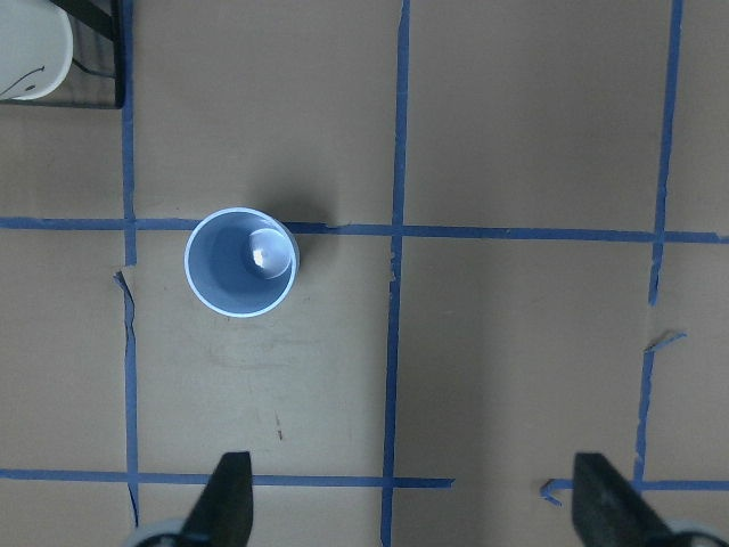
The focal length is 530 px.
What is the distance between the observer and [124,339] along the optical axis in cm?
48.2

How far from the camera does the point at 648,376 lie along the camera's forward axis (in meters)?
0.49

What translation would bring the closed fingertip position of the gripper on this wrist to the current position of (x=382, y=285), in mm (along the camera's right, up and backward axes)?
(1, 48, -322)

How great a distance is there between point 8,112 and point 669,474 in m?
0.69

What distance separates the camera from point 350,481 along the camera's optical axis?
0.50 m

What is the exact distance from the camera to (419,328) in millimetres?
486

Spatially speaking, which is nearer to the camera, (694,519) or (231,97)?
(231,97)

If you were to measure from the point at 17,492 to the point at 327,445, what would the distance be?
29.6 cm

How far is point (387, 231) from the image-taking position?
477mm

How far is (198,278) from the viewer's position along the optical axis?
15.22 inches

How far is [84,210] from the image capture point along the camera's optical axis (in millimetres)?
470

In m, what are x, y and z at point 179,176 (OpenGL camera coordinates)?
(-0.167, 0.088, -0.469)

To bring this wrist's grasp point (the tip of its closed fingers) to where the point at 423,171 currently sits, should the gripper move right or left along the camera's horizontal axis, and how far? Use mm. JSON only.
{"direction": "right", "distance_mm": 37}

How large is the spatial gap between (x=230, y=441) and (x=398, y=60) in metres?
0.38

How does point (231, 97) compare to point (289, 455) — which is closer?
point (231, 97)

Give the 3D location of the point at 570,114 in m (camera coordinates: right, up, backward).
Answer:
(0.180, 0.143, -0.469)

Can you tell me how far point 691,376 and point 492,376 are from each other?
0.619 ft

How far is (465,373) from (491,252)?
0.376ft

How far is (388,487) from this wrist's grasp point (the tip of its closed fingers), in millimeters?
370

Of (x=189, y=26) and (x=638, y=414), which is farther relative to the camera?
(x=638, y=414)

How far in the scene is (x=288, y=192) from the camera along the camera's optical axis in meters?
0.47

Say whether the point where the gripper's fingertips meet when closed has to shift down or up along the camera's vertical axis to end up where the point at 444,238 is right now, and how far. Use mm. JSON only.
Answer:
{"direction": "up", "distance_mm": 91}

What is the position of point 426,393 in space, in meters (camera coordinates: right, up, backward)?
(0.055, -0.110, -0.492)

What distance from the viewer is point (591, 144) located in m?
0.47

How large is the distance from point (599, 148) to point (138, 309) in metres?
0.44
